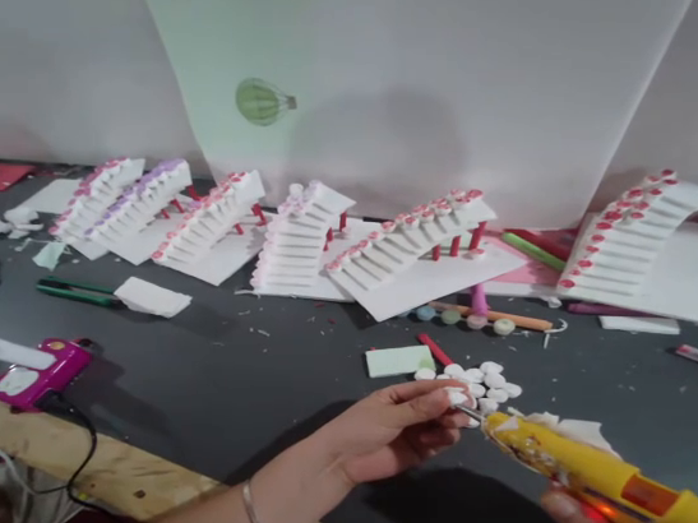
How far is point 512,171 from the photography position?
48.9cm

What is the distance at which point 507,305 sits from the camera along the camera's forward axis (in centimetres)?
45.7

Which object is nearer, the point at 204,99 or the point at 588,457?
the point at 588,457

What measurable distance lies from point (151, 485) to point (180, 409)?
3.60 inches

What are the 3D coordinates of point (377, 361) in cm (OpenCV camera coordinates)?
(2.9, 13.4, 39.2)

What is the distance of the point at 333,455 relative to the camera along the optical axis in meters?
0.256

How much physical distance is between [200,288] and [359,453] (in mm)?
343

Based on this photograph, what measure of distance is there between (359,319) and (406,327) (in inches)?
2.04

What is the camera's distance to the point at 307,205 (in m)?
0.519

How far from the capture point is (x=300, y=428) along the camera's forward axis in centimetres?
33.2

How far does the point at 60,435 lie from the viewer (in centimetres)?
33.4

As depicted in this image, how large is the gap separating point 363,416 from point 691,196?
435 mm

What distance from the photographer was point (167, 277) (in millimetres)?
521

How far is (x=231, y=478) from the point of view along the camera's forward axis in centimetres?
29.5

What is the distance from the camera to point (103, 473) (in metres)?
0.300

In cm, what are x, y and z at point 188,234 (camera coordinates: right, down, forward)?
(-22.5, -4.8, 56.5)

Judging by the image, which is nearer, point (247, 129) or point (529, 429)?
point (529, 429)

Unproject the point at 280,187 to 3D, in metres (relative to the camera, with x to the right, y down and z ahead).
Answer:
(-0.100, -0.132, 0.605)

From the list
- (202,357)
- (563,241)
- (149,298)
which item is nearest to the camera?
(202,357)

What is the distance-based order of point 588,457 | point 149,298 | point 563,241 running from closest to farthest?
point 588,457 < point 149,298 < point 563,241

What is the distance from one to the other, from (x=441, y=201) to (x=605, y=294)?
0.688 ft

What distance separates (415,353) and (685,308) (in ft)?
0.856
